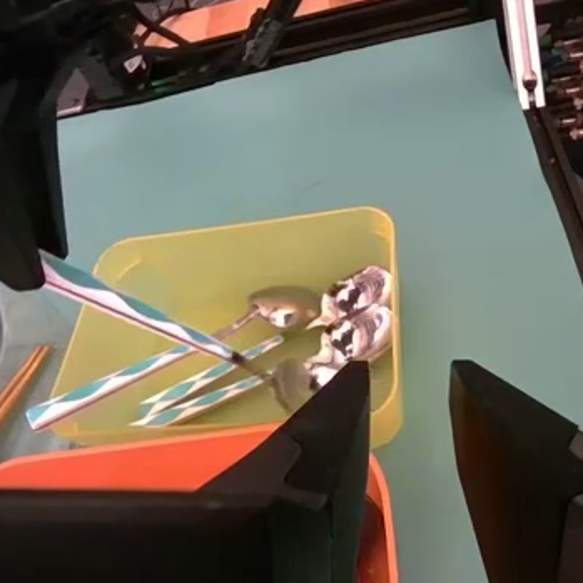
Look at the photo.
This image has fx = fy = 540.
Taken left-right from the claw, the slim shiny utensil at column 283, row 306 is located 6 centimeters to the left.
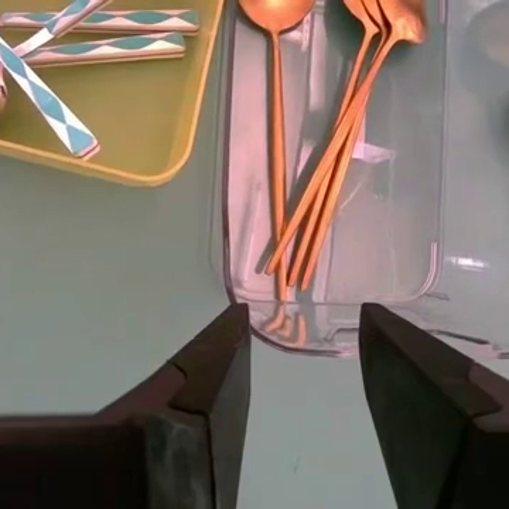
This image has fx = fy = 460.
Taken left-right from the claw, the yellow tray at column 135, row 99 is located 8 centimeters to the left.
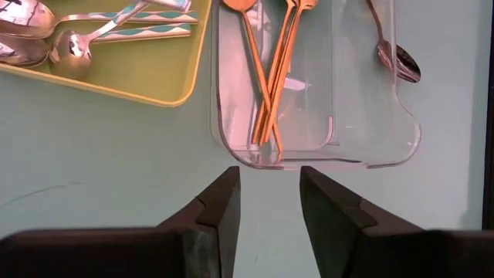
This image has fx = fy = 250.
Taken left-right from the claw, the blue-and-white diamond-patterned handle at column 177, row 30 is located 8 centimeters to the left.
